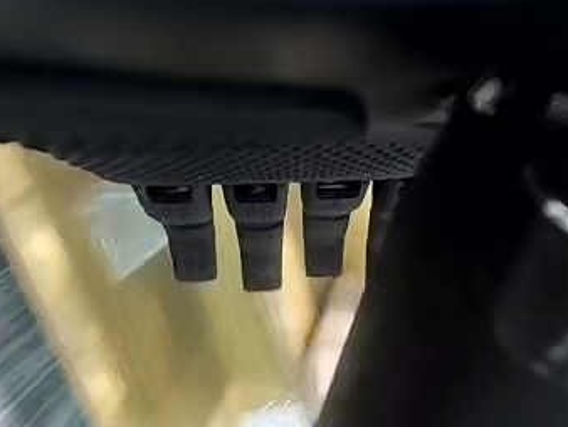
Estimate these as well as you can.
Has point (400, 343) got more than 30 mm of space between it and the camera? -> yes
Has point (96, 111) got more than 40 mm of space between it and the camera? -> yes
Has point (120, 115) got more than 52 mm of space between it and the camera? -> yes
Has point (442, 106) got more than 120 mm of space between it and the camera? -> no
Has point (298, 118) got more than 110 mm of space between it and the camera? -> no
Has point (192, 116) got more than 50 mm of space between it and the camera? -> yes
